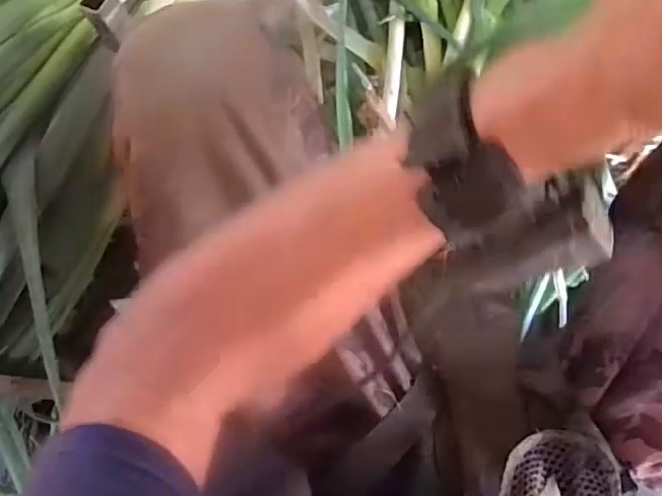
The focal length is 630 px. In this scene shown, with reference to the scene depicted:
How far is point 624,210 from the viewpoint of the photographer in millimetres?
481

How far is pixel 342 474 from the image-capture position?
42.1 cm

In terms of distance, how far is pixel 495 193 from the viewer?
8.79 inches

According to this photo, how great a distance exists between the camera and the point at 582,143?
7.78 inches

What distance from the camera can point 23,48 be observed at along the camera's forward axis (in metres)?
0.509

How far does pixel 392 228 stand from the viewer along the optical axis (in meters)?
0.227

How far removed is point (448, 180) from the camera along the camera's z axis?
21.4 centimetres

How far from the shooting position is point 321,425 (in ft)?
1.413

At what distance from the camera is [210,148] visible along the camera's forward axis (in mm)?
393

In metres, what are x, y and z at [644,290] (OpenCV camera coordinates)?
(0.232, 0.037, 0.419)
